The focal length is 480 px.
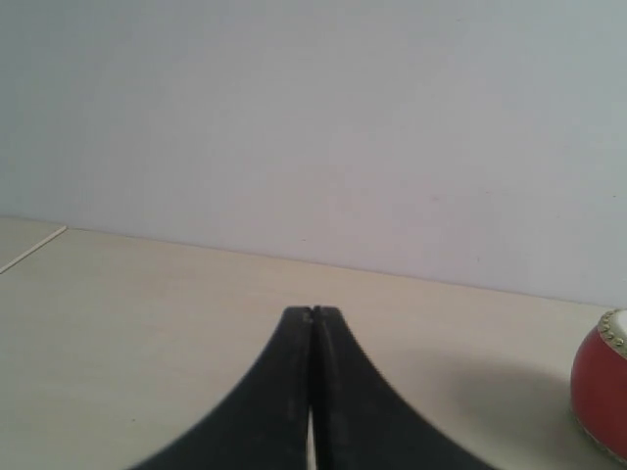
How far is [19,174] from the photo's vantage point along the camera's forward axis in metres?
0.703

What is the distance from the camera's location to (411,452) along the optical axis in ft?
0.204

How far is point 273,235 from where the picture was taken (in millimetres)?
710

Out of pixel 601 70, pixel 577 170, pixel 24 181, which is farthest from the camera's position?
pixel 24 181

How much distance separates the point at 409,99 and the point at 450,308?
0.280 m

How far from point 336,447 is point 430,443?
0.042ft

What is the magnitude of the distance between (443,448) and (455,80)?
611 mm

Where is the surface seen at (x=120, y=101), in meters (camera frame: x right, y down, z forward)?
(-0.258, -0.151, 0.655)

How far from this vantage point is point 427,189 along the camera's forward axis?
2.197 feet

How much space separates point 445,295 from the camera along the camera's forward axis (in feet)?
2.213

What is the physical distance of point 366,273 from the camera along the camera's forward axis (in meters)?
0.708

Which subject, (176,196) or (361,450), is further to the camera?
(176,196)

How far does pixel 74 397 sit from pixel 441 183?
19.54 inches

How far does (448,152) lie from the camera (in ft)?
2.132

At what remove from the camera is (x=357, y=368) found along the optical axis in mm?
87

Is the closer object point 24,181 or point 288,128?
point 288,128

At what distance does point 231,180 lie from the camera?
2.245 ft

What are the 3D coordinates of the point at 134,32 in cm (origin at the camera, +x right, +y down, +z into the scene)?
(-22.6, -23.1, 62.3)

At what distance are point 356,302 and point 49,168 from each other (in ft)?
1.555

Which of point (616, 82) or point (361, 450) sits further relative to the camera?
point (616, 82)

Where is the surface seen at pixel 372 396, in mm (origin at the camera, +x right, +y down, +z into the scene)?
(10, 29, 78)

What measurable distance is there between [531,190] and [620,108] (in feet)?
0.473

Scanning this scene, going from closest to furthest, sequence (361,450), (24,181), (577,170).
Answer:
(361,450) < (577,170) < (24,181)
